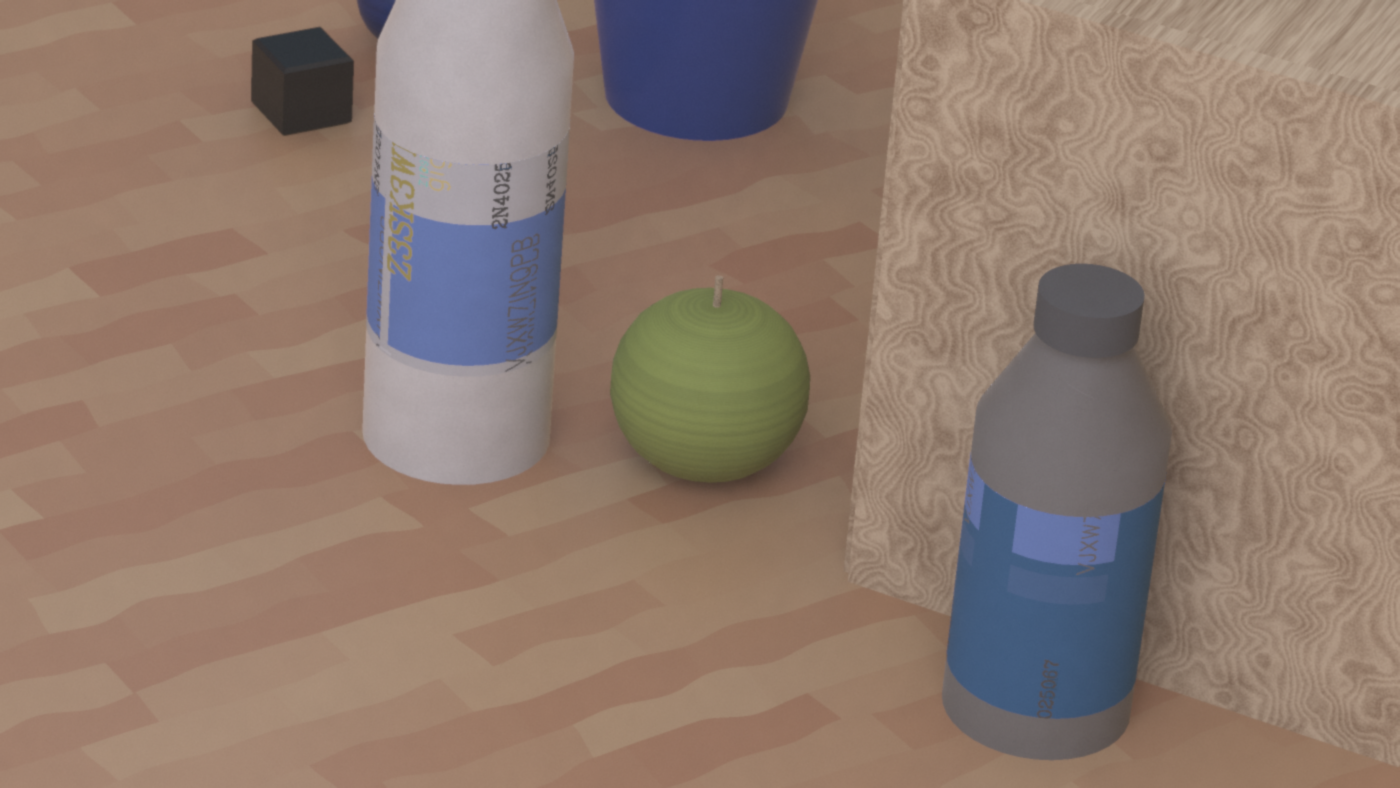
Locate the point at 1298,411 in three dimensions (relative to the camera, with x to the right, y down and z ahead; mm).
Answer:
(171, 5, 1309)

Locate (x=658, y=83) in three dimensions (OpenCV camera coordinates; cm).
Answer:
(-1.5, -11.0, 163.2)

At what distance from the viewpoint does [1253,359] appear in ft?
4.291

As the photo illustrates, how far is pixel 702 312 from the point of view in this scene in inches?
56.26

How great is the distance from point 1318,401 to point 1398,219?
6.6 cm

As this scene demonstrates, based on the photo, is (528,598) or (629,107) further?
(629,107)

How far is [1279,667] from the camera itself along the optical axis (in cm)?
135.2

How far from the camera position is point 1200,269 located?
1.302 metres

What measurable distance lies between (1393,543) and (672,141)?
1.349 ft

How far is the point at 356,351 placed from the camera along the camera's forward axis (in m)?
1.506

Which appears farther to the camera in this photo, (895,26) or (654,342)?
(895,26)

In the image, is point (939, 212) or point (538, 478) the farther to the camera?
point (538, 478)

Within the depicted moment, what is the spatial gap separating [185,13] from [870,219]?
28.0 centimetres

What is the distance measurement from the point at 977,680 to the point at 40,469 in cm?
30.9

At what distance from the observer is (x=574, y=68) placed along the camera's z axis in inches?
66.34

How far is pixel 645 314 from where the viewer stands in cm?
144.0

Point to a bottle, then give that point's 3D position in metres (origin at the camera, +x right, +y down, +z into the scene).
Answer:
[1059, 528], at (0.102, 0.038, 1.297)

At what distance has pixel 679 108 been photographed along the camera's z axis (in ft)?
5.368
